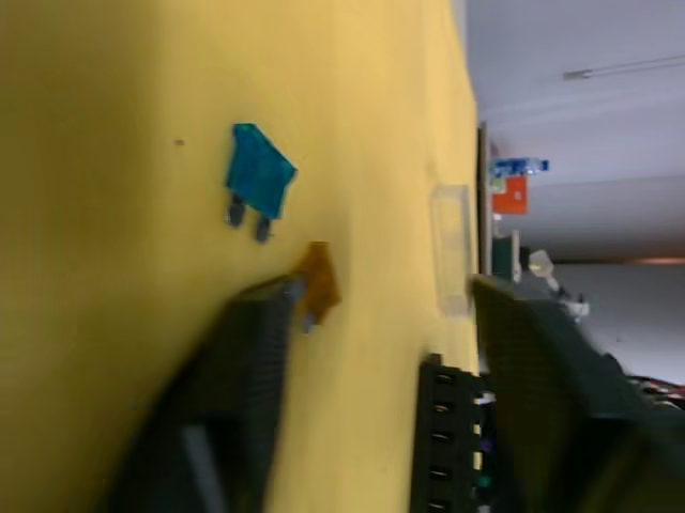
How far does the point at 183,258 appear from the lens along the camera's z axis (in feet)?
0.24

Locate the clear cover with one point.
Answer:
(453, 246)

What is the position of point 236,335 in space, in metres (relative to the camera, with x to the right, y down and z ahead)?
(-0.016, 0.012, 0.063)

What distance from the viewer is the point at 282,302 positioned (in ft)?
0.25

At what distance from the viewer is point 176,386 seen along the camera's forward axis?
62mm

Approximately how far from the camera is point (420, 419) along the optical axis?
23.1 centimetres

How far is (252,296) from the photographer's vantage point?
7.3cm

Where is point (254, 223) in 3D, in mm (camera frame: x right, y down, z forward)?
(-20, -7, 92)

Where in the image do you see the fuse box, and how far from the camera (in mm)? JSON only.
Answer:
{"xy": [448, 437], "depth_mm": 229}

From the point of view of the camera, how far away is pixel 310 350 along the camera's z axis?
0.11m

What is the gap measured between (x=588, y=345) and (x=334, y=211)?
0.267 feet

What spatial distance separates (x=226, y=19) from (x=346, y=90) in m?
0.06

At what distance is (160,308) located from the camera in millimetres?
67

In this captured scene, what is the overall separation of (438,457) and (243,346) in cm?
19.5

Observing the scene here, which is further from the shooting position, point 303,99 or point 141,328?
point 303,99

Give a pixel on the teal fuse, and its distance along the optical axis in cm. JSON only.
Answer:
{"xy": [259, 174], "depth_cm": 9.1}

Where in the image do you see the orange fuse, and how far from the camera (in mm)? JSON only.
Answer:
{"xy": [318, 282], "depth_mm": 108}

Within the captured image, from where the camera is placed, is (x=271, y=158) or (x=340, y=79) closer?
(x=271, y=158)

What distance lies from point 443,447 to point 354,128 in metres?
0.17

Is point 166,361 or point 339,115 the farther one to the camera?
point 339,115

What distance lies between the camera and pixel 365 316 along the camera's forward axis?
0.505 feet
